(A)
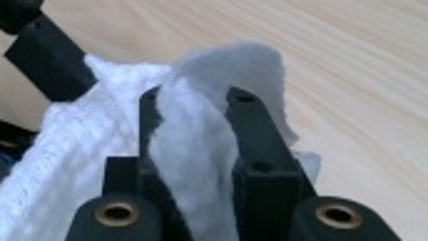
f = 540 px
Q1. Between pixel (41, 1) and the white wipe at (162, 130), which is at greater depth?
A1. pixel (41, 1)

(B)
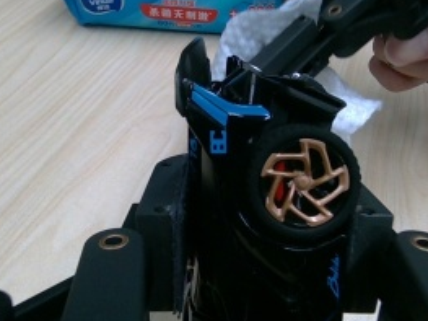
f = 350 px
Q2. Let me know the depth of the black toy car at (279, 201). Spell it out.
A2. seven centimetres

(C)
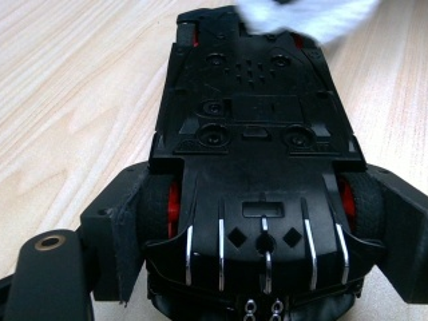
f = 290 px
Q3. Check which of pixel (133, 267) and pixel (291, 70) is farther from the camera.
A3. pixel (291, 70)

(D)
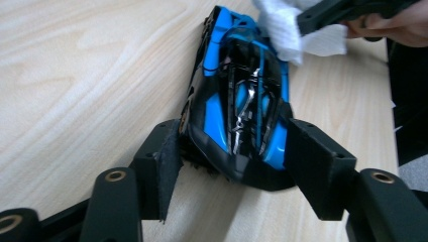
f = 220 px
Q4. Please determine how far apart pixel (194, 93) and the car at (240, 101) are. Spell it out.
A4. two centimetres

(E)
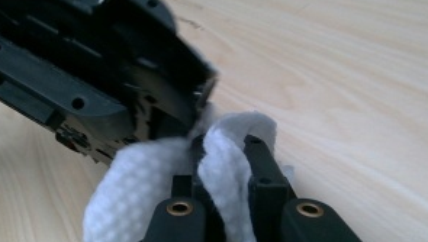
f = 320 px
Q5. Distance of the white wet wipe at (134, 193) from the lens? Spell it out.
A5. nine centimetres

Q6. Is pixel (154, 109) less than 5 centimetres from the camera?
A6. no

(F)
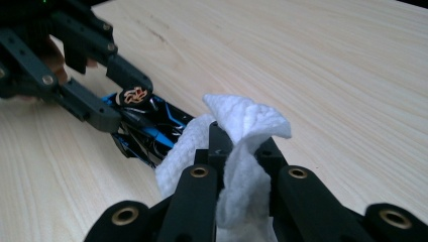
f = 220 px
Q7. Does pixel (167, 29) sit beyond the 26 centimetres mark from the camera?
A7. yes

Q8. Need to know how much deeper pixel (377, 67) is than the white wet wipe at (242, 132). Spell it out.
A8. seventeen centimetres

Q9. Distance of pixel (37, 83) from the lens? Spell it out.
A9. thirteen centimetres

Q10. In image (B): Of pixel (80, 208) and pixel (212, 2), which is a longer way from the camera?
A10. pixel (212, 2)

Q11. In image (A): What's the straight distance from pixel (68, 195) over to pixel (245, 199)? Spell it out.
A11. three centimetres

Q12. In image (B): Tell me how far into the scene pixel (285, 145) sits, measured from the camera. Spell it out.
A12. seven centimetres

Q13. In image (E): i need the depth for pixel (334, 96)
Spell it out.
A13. twenty centimetres

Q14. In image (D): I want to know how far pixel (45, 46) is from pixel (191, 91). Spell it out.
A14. nine centimetres

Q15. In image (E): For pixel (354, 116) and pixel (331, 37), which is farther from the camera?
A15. pixel (331, 37)

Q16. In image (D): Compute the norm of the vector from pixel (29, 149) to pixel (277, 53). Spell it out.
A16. fourteen centimetres

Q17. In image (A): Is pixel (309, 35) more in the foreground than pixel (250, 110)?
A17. no

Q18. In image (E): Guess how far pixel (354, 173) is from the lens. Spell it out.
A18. sixteen centimetres

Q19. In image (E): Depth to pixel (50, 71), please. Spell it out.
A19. nine centimetres

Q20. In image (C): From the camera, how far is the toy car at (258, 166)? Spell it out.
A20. eight centimetres

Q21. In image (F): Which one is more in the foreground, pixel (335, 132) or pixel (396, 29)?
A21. pixel (335, 132)

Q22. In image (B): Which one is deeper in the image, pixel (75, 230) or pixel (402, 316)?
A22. pixel (75, 230)

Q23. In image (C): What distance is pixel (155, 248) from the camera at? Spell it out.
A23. seven centimetres

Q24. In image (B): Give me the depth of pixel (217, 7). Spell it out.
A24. twenty-eight centimetres

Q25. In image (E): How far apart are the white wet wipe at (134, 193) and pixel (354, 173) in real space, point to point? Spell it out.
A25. twelve centimetres

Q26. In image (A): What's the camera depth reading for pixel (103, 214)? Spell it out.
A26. seven centimetres

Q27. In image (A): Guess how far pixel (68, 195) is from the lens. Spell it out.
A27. nine centimetres

